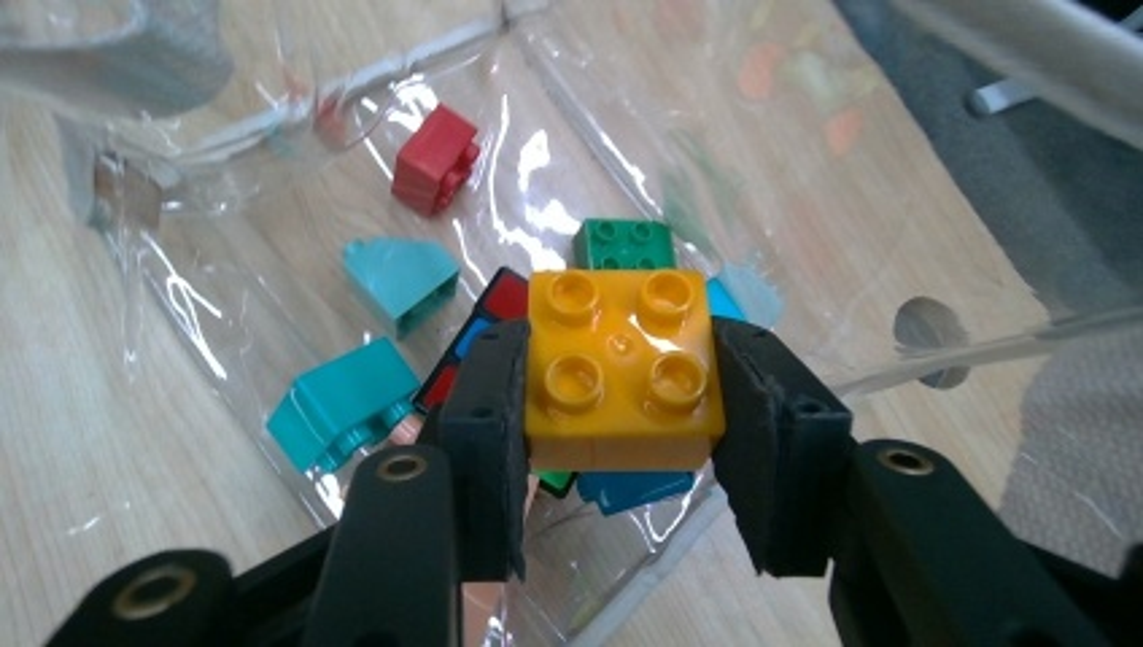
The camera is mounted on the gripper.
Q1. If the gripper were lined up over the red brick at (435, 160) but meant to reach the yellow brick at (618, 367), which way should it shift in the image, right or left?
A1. Right.

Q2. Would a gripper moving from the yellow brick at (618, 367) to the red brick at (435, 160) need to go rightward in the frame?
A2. No.

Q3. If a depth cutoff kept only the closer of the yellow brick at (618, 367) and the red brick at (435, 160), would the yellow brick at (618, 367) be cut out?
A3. No.

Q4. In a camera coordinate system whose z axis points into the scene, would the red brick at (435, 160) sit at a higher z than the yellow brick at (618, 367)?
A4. Yes.

